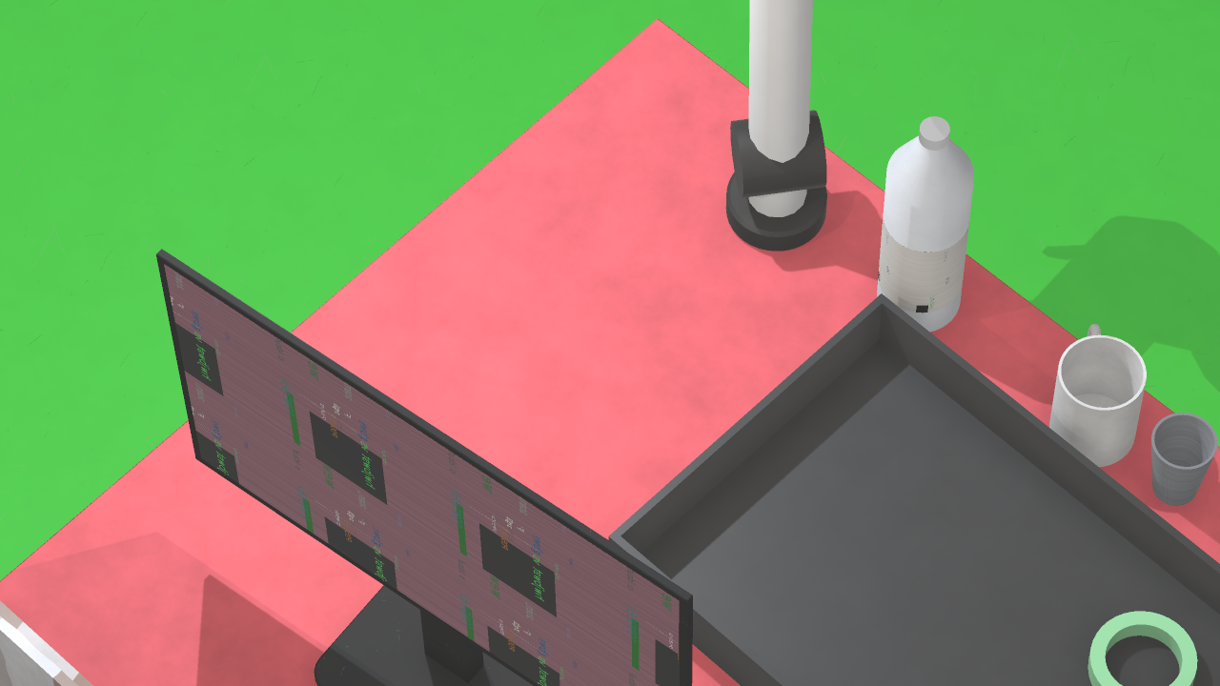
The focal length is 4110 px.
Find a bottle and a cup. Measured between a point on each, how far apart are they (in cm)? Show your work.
Bottle: pixel (926, 226), depth ≈ 412.9 cm
Cup: pixel (1181, 456), depth ≈ 419.3 cm
Offset across the image ≈ 35.3 cm
Depth offset = 419.3 - 412.9 = 6.4 cm
Straight-line distance = √(offset across the image² + depth offset²) = √(35.3² + 6.4²) = 35.9 cm
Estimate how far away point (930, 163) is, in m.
4.08
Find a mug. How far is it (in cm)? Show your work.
Pixel: (1099, 396)
Opposite edges: (1086, 457), (1109, 336)
Size in pixels = √((1109 - 1086)² + (457 - 336)²) = 123 px
True size ≈ 12.6 cm
Distance = focal length · true size / size in pixels = 4110 · 12.6 / 123 = 421.0 cm
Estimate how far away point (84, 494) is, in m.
5.20
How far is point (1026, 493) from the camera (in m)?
4.20
